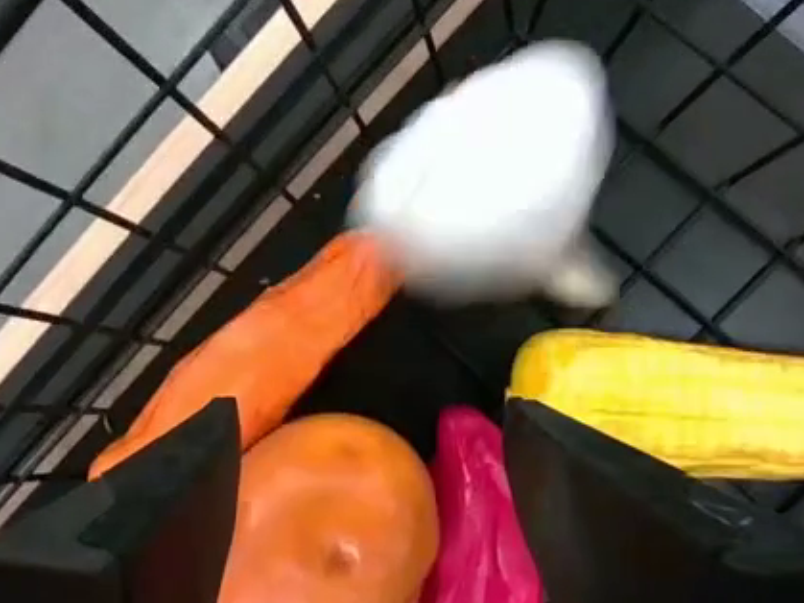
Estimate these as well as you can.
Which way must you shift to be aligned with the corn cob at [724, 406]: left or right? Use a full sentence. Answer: With the gripper as reference, the corn cob at [724, 406] sits to the right.
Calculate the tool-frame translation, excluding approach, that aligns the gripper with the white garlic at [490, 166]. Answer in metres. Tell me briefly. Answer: Move 0.030 m right and 0.038 m up.
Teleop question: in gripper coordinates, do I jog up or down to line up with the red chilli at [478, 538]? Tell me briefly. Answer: Go down.
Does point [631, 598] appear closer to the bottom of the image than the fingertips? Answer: Yes.
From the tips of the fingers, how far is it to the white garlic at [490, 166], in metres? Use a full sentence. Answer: The distance separating the white garlic at [490, 166] from the fingertips is 0.072 m.
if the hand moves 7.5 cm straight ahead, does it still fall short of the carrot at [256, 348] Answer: No
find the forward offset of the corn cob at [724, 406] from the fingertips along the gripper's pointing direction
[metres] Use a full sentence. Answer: Along the gripper's pointing direction, the corn cob at [724, 406] lies ahead of the fingertips by 0.032 m.
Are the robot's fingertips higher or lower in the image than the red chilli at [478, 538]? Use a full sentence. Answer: In the image, the robot's fingertips appear higher than the red chilli at [478, 538].
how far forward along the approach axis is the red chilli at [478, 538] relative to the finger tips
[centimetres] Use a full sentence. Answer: Projected onto the approach axis, the distance from the fingertips to the red chilli at [478, 538] comes to 3.3 cm.
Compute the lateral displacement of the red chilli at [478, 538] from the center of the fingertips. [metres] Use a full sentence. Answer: The TCP must translate sideways to align with the red chilli at [478, 538], by 0.031 m right.
